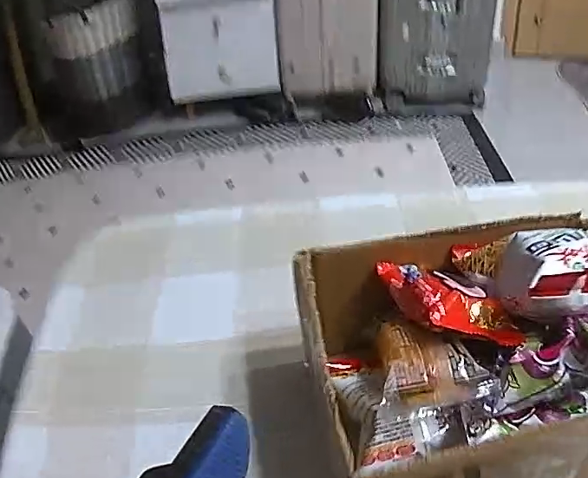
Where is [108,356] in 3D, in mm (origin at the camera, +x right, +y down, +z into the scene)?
(-168, 98, 448)

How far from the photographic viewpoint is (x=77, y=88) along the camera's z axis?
1733mm

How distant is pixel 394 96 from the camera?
1.776 m

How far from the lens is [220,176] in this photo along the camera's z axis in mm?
1671

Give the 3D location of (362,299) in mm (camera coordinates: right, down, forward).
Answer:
(49, 44, 382)

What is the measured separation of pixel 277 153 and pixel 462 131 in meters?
0.627

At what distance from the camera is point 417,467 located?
0.724ft

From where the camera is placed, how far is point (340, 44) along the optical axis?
1668 mm

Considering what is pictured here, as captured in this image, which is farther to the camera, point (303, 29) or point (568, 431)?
point (303, 29)

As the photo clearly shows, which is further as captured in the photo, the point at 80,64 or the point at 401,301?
the point at 80,64

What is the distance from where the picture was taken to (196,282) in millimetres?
508

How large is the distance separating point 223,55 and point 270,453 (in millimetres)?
1556

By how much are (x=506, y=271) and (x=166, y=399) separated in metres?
0.276

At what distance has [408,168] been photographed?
1.585 metres

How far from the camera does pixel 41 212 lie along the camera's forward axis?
5.563ft

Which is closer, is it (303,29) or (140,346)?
(140,346)

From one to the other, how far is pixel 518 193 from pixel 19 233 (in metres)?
1.578
